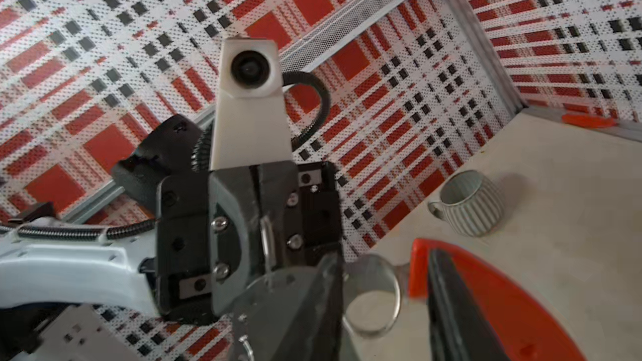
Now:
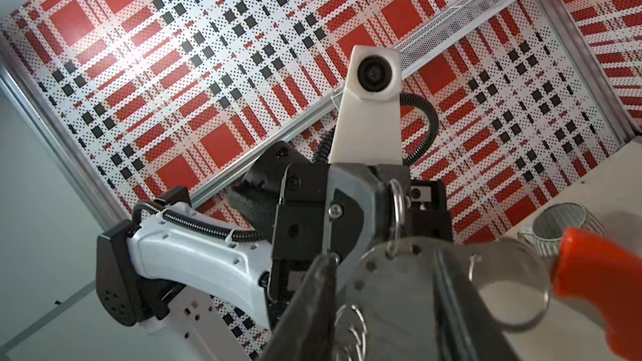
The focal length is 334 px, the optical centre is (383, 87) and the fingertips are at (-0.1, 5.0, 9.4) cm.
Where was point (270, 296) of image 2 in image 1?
[159, 299]
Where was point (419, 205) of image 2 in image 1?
[310, 188]
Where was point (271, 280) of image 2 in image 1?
[160, 289]
